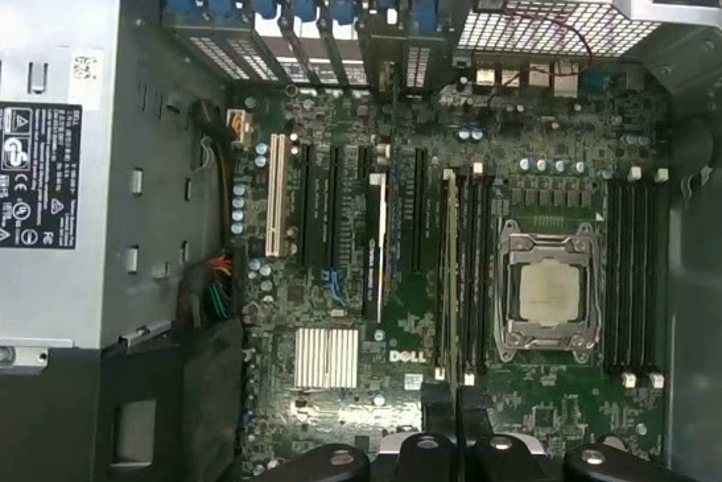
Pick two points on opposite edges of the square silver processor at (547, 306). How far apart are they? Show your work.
Physical span ≈ 8.2 cm
Edge pixels: (547, 235), (547, 349)
Span in pixels = 349 - 235 = 114 px
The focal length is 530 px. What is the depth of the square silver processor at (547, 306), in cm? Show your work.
Distance = focal length * physical span / span in pixels = 530 * 8.2 / 114 = 38.1 cm
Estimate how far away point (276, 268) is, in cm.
37.7
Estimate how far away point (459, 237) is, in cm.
37.6
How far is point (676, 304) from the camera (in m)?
0.379
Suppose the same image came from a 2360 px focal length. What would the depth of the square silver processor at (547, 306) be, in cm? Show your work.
Distance = focal length * physical span / span in pixels = 2360 * 8.2 / 114 = 169.8 cm
